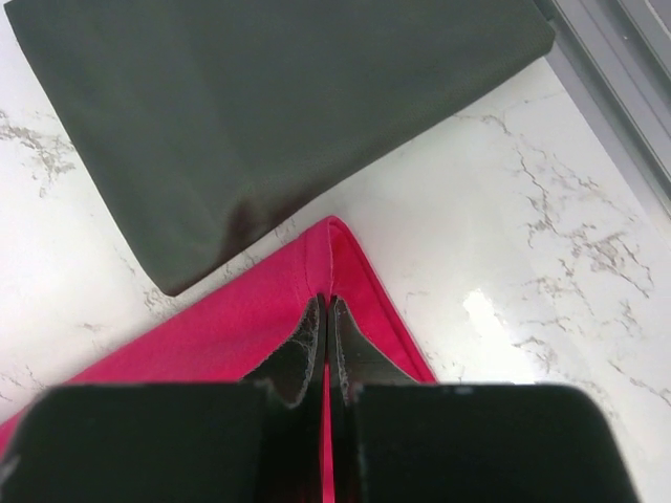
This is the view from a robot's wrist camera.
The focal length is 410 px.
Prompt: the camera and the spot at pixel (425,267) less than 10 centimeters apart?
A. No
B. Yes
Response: A

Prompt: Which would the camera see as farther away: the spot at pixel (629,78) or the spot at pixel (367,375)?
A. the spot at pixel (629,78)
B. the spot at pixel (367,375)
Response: A

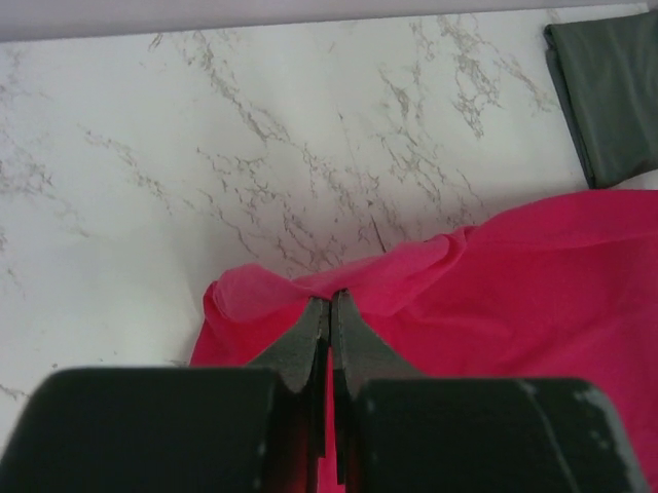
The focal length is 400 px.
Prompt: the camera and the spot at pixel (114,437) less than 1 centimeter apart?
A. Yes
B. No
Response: B

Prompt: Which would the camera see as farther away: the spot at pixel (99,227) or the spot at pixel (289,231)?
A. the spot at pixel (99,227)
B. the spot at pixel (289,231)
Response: B

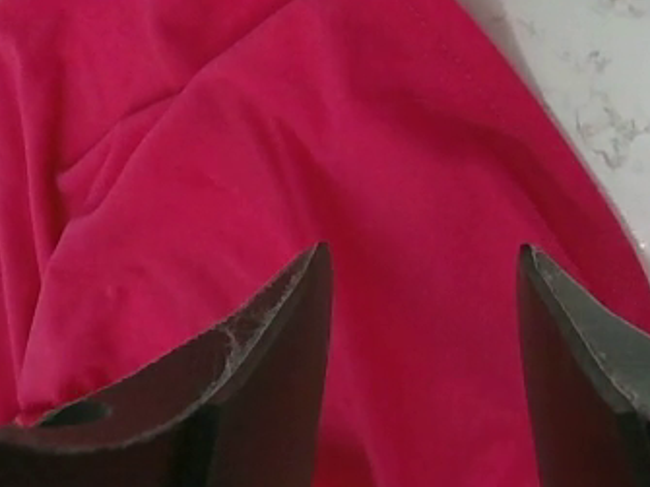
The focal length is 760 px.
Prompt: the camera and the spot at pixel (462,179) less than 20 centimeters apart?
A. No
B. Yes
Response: A

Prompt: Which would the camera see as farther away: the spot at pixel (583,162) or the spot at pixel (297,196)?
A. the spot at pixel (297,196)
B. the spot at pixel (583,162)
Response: A

